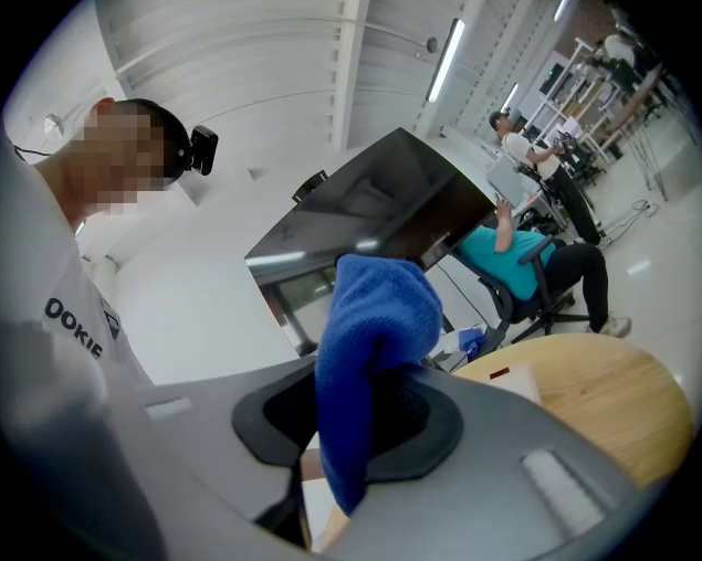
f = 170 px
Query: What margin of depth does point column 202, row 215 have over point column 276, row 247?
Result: 418 mm.
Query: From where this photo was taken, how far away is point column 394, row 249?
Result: 710 mm.
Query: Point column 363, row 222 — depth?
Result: 747 mm.
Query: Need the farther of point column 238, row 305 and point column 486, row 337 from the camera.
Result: Point column 238, row 305.
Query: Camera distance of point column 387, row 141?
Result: 740 mm.
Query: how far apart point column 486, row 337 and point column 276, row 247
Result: 1094 mm.
